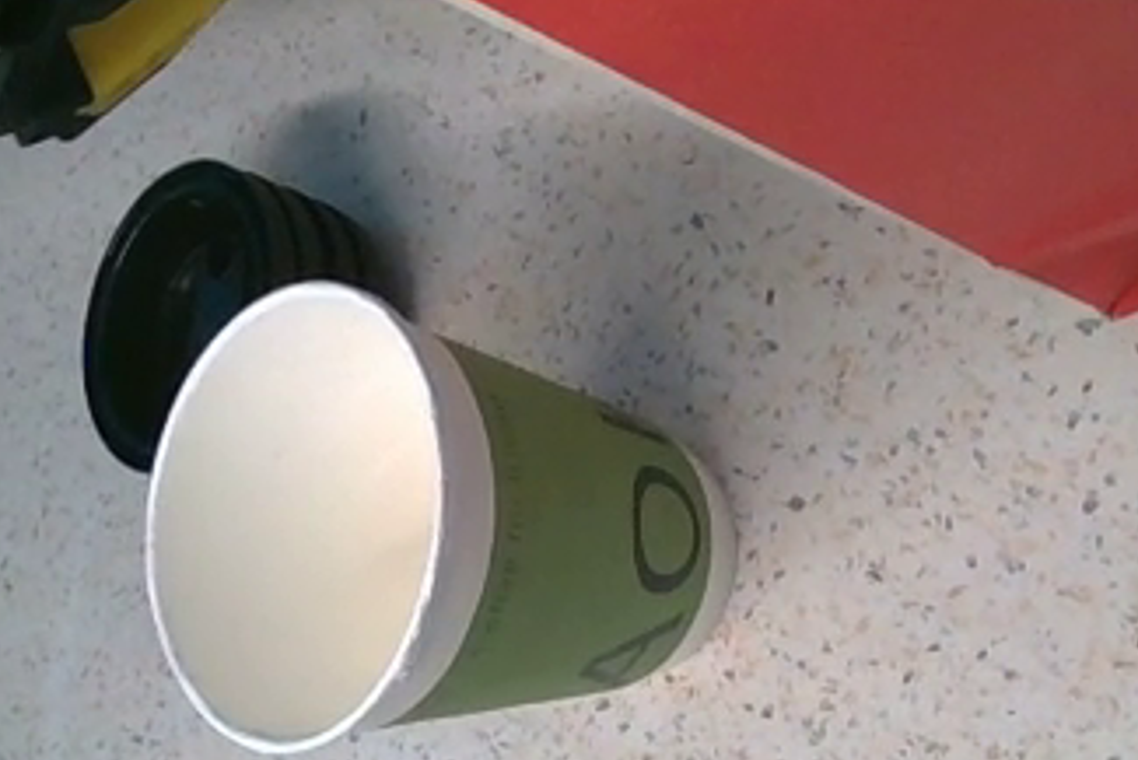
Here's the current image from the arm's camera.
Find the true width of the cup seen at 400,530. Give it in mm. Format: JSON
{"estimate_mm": 75}
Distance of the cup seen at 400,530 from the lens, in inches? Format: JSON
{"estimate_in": 12.9}
